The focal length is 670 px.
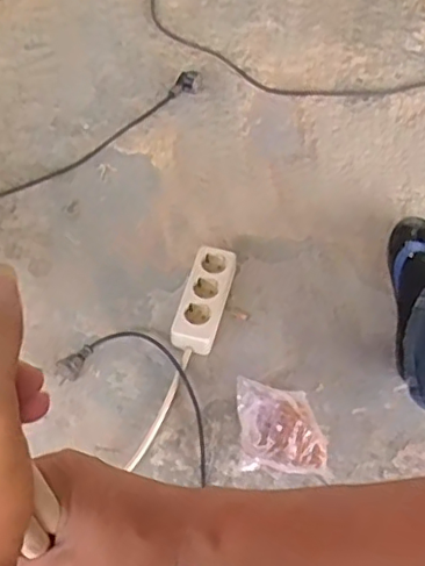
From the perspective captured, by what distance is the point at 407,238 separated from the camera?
0.984 metres

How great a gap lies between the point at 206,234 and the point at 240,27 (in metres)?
0.570

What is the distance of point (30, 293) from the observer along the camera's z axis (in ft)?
3.219

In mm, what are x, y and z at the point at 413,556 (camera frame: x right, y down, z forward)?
(105, 142, 338)

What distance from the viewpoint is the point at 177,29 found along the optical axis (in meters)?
1.390

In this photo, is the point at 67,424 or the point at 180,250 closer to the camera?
the point at 67,424

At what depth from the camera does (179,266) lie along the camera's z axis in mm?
1017

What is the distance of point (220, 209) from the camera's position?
3.579ft

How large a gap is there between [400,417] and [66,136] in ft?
2.397

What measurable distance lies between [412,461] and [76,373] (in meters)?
0.452

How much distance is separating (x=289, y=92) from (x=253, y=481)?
2.517ft

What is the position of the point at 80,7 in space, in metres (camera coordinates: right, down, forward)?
(-0.269, -0.554, 1.440)

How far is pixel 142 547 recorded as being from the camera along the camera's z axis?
1.175 feet

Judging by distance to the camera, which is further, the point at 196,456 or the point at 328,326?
the point at 328,326

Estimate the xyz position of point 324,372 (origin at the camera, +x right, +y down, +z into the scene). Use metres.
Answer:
(0.153, 0.123, 0.913)

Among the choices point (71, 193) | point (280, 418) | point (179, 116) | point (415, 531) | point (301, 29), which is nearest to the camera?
point (415, 531)

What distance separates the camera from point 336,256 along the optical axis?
1.027 metres

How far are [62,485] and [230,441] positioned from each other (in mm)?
509

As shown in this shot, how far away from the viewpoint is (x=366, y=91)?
129.1cm

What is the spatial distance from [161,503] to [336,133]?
955 mm

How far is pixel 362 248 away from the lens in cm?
103.6

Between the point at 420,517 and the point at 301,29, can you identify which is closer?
the point at 420,517

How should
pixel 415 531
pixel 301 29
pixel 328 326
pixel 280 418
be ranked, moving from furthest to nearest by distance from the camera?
pixel 301 29
pixel 328 326
pixel 280 418
pixel 415 531
